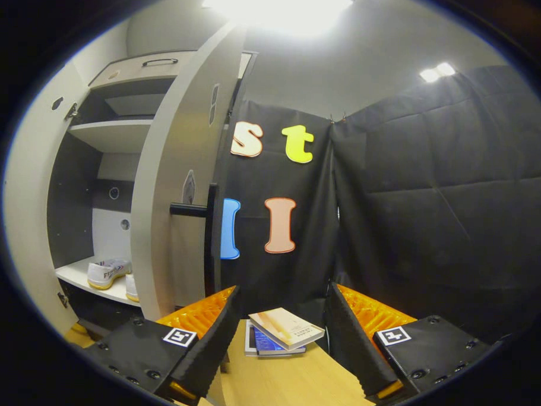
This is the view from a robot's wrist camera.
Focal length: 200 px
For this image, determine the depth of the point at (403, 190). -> 0.565 m
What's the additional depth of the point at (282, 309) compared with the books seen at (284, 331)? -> 0.200 m
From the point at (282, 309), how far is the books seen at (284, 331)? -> 0.201 m
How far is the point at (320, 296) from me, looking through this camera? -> 0.947 m
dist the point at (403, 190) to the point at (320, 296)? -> 0.791 m
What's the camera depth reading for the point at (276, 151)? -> 1.009 m
